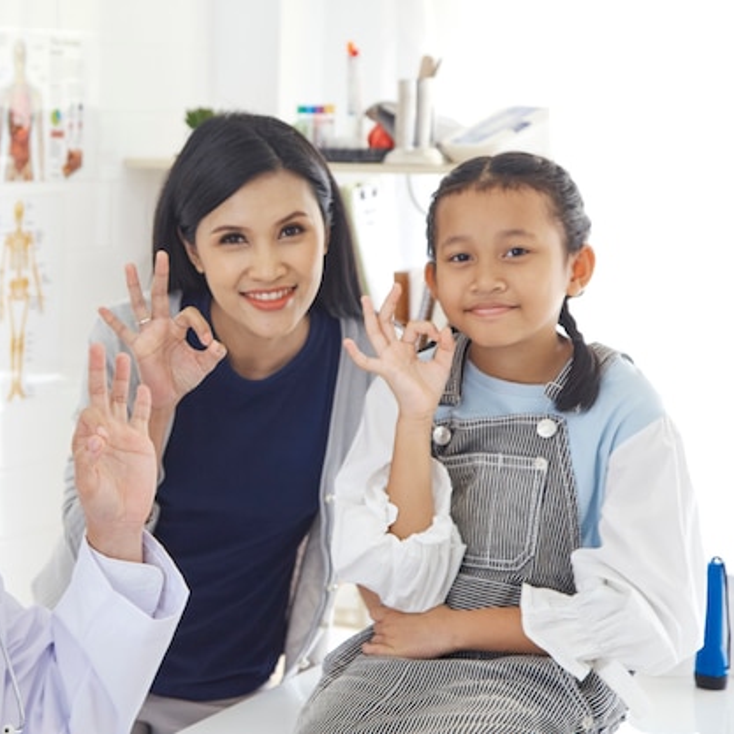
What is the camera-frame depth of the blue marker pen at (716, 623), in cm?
206.8
